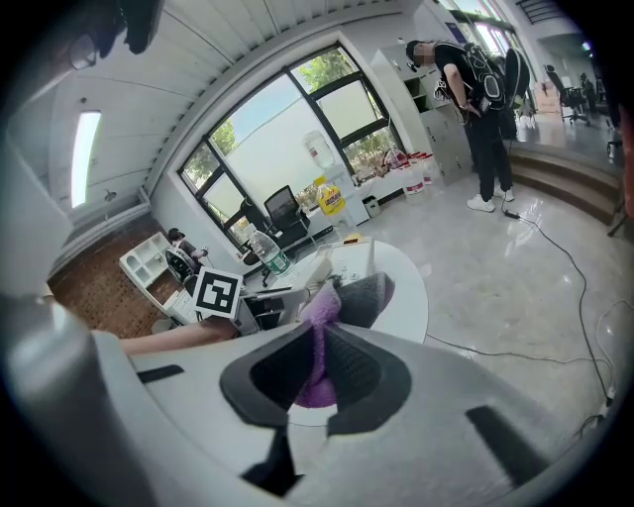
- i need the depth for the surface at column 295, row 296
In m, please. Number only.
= 0.25
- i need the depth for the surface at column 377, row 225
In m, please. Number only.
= 1.78
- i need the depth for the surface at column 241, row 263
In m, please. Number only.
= 2.82
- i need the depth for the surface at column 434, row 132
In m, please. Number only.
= 1.21
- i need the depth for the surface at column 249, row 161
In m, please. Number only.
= 2.16
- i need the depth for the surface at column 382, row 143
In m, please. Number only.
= 1.97
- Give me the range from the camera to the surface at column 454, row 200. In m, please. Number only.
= 1.26
